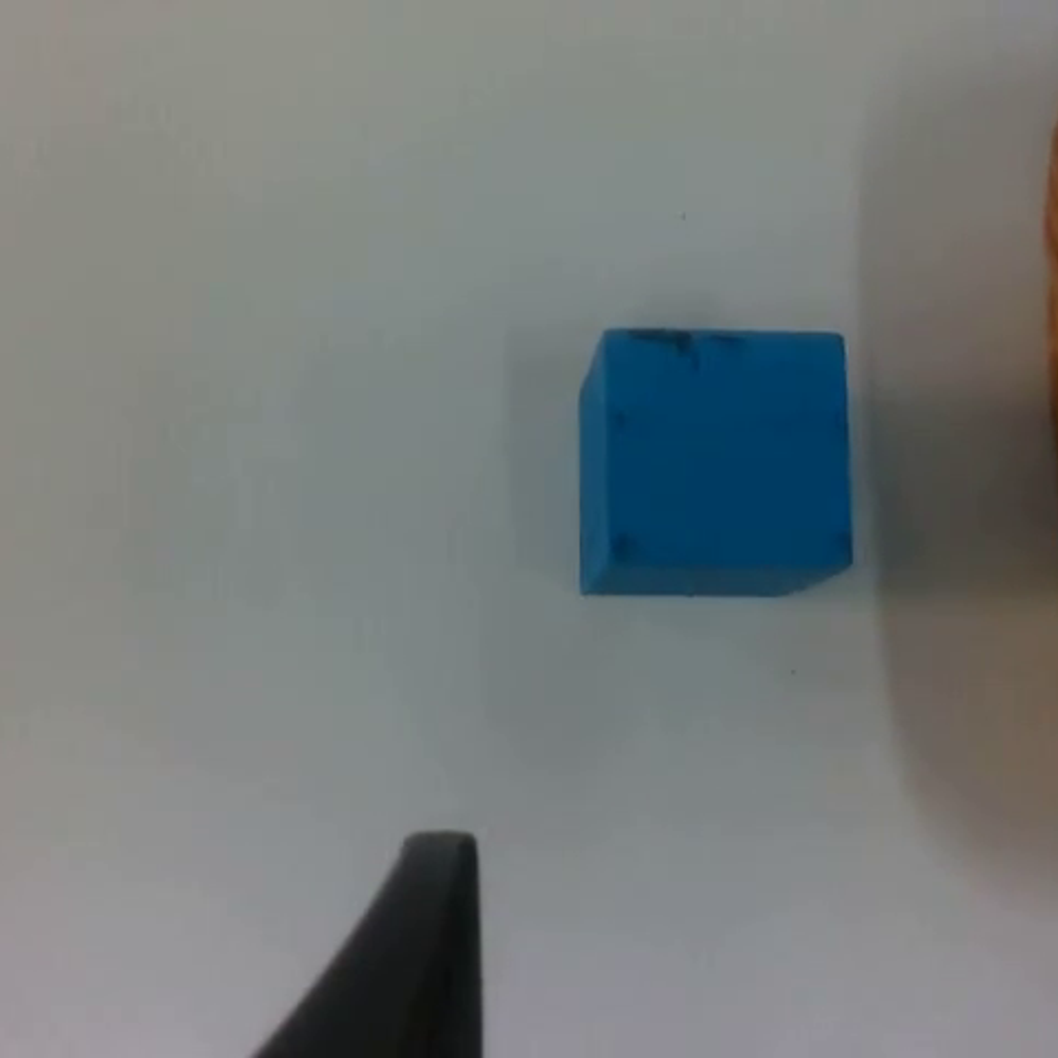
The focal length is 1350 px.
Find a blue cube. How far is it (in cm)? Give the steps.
Pixel: (713, 430)
Opposite edges: (716, 331), (716, 594)
Apparent size = 594 - 331 = 263 px
Real size ≈ 5.7 cm
Depth = focal length * real size / apparent size = 1350 * 5.7 / 263 = 29.3 cm
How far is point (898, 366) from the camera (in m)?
0.328
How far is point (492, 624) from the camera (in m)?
0.311
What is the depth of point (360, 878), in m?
0.300
